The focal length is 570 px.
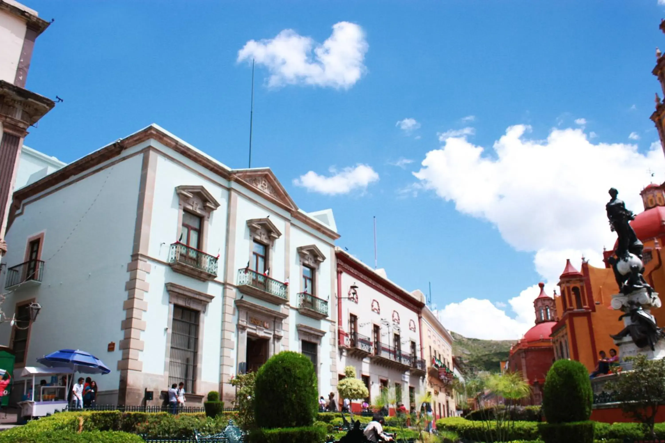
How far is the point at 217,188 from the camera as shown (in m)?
23.3

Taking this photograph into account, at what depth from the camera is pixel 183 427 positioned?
1577 cm

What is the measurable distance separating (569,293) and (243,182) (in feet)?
112

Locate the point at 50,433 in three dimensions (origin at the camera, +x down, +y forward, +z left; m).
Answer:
(3.22, 8.65, 4.29)

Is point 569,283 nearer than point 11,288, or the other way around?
point 11,288

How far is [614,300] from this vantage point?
20000 mm

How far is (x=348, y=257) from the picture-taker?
104 feet

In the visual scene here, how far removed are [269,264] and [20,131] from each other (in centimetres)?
1202

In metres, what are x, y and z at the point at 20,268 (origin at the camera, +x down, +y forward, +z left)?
(1.90, 23.12, 12.68)

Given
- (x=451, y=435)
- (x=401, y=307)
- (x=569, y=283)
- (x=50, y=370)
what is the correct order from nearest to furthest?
(x=451, y=435) → (x=50, y=370) → (x=401, y=307) → (x=569, y=283)

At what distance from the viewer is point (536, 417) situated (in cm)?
2103

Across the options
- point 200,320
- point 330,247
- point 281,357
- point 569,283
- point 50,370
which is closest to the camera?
point 281,357

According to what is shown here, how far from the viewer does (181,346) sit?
20094 millimetres

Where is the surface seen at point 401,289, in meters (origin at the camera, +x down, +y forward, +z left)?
(4.65, 39.09, -4.77)

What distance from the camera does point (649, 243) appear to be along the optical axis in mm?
41906

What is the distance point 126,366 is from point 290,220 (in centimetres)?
1162

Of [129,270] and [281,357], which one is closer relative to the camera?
[281,357]

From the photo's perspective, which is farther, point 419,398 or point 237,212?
point 237,212

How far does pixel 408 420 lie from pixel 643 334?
28.2 ft

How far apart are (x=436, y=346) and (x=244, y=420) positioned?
3772 centimetres

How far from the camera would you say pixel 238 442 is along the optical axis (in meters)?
11.9

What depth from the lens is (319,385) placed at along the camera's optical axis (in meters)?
26.0

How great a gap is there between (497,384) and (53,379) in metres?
13.9
